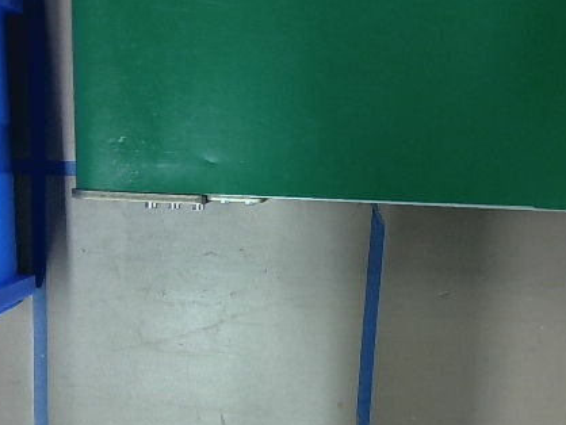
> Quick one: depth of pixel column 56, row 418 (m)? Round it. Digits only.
0.47
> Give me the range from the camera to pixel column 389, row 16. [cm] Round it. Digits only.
36
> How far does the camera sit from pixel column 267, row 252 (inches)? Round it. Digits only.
18
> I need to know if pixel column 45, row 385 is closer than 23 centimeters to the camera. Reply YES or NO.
NO
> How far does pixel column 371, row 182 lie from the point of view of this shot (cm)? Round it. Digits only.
37
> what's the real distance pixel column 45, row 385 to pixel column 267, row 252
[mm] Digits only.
194
